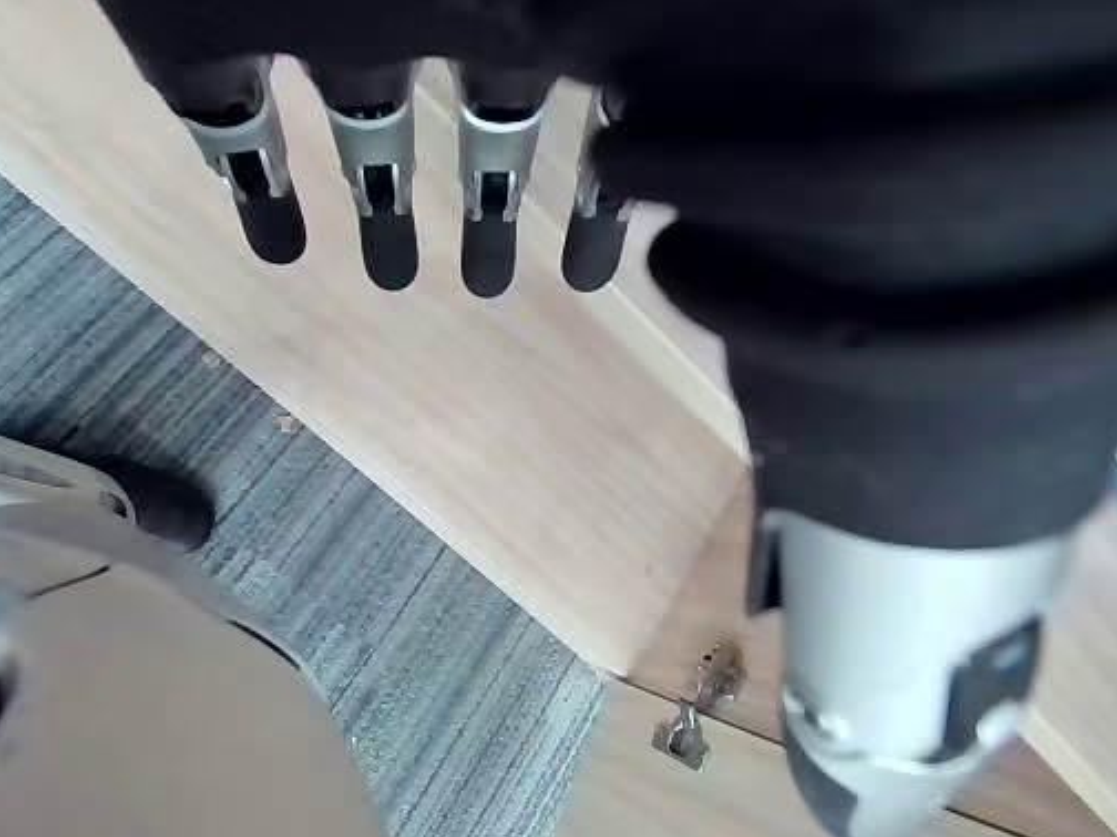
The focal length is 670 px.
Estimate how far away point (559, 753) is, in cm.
67.8
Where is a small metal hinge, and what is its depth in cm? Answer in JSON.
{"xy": [679, 736], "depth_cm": 55.2}
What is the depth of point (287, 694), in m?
0.170
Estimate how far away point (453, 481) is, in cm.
60.0
